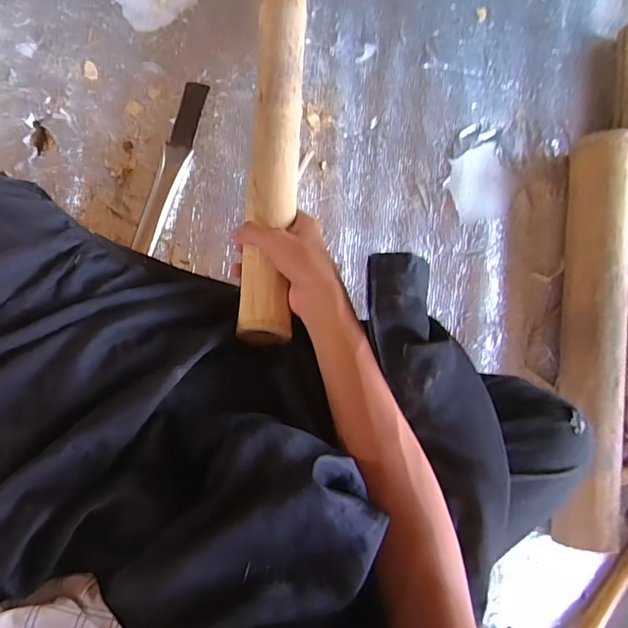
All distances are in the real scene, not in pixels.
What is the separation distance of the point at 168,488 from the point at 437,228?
0.484m

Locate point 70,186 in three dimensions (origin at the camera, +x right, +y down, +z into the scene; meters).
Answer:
(-0.314, -0.162, 0.558)

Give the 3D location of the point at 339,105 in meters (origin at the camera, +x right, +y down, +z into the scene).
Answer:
(0.028, -0.284, 0.660)

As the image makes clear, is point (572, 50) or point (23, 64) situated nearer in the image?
point (23, 64)

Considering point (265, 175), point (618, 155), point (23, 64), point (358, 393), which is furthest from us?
point (618, 155)

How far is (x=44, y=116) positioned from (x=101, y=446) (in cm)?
45.4

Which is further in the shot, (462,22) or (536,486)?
(462,22)

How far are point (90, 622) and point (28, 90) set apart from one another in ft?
2.008

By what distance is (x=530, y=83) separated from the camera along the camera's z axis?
713 millimetres

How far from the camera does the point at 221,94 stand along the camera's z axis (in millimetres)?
624

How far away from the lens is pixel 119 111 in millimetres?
593

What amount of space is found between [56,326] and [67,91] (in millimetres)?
350

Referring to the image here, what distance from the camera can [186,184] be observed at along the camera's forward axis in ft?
1.961

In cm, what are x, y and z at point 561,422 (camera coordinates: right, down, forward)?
(22.3, 10.3, 44.8)

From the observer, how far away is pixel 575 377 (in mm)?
612

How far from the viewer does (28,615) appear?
294mm

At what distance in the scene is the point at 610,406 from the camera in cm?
59.1

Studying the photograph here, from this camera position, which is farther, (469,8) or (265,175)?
(469,8)

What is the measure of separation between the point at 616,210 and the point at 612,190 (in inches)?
1.02

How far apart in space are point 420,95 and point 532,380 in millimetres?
412

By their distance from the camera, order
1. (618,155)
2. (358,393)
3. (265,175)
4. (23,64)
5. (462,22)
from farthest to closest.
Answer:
1. (462,22)
2. (618,155)
3. (23,64)
4. (265,175)
5. (358,393)

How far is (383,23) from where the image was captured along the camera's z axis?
0.684 metres

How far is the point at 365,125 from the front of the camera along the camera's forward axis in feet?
2.178
